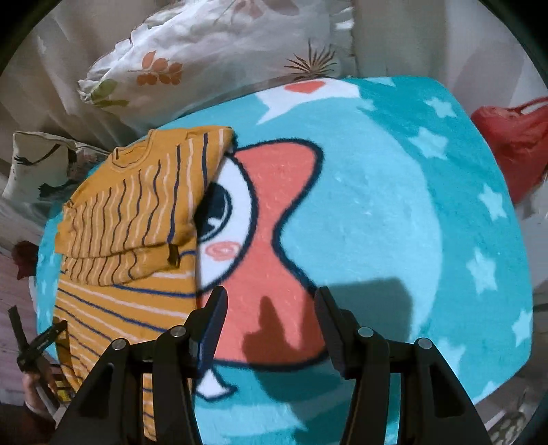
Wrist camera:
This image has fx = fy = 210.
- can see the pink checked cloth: no
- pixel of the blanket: column 377, row 205
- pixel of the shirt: column 130, row 223
